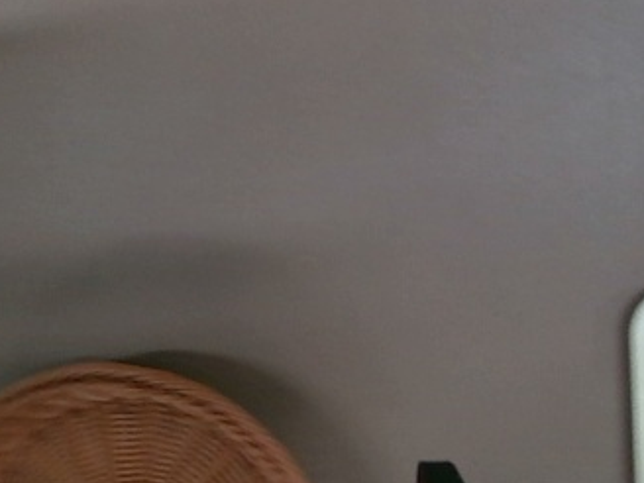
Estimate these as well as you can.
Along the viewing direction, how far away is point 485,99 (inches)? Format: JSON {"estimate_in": 19.5}
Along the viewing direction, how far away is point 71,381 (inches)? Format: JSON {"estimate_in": 19.3}
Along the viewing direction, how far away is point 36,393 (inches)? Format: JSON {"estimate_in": 19.4}
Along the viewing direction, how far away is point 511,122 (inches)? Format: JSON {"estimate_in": 19.6}
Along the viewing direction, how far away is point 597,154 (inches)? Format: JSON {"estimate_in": 19.4}
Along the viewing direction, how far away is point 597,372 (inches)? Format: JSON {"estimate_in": 20.1}
